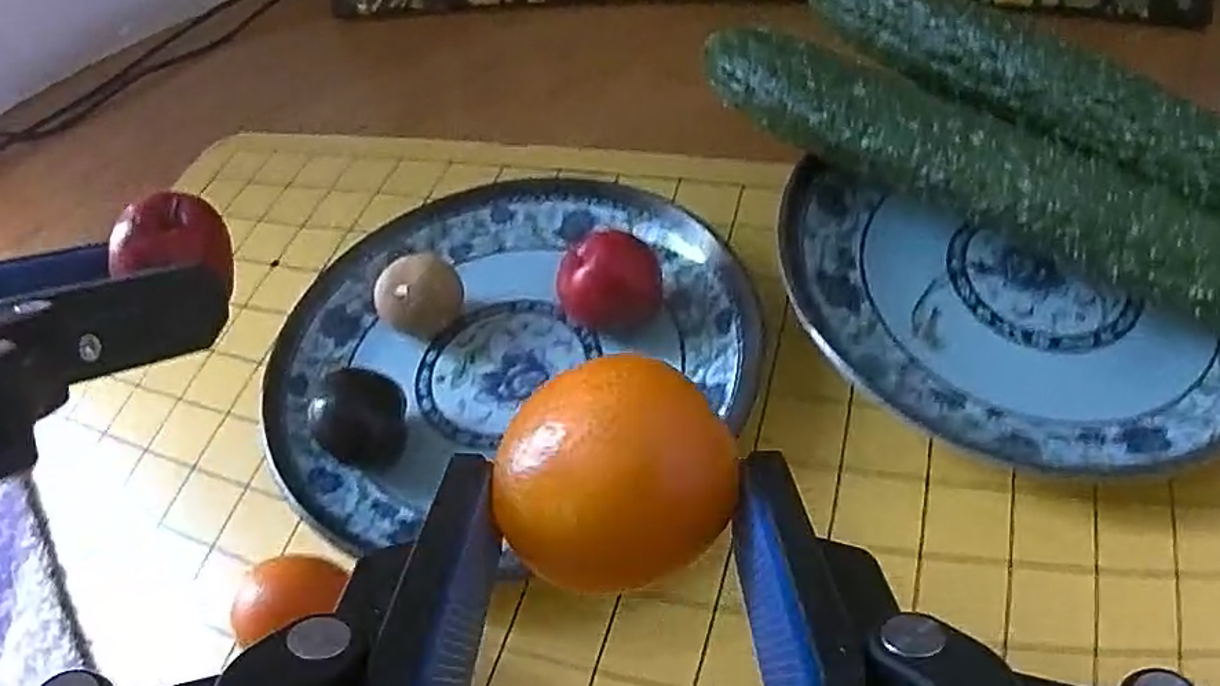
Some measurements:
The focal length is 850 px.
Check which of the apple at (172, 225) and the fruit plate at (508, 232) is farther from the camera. The fruit plate is the more distant one.
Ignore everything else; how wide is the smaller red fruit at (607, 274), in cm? I'd say 3.0 cm.
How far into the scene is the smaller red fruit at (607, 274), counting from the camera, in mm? About 233 mm.
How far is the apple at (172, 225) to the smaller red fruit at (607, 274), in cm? It comes to 11.6 cm.
